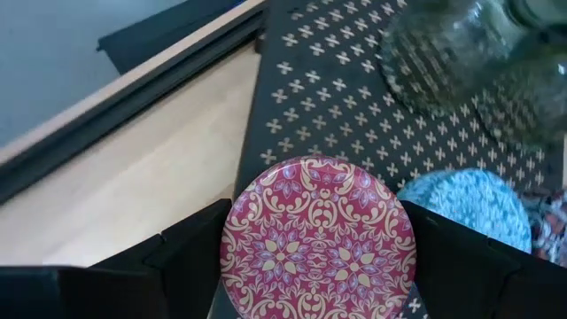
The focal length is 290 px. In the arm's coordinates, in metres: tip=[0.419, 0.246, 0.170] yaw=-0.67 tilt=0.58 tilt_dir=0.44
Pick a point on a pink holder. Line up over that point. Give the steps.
Pink holder: at (318, 238)
Where the gripper would land: (312, 212)
Offset right in the picture ≈ -0.007 m (as if seen from straight overhead; perspective puts the point's pixel right of the landing spot)
Offset up in the picture ≈ -0.007 m
Picture right, in the arm's axes = (cos(yaw), sin(yaw)) = (cos(-0.67), sin(-0.67)) = (0.784, -0.621)
Picture up, in the arm's axes = (-sin(yaw), cos(yaw)) = (0.621, 0.784)
Move = offset right · picture right + offset up · picture up = -0.007 · (0.784, -0.621) + (-0.007) · (0.621, 0.784) = (-0.010, -0.001) m
Target = tip + move = (0.419, 0.246) + (-0.010, -0.001) = (0.409, 0.245) m
Distance to move = √((-0.010)² + (-0.001)²) = 0.010 m
Lined up before moving (within 0.02 m)? 0.010 < 0.02, so yes
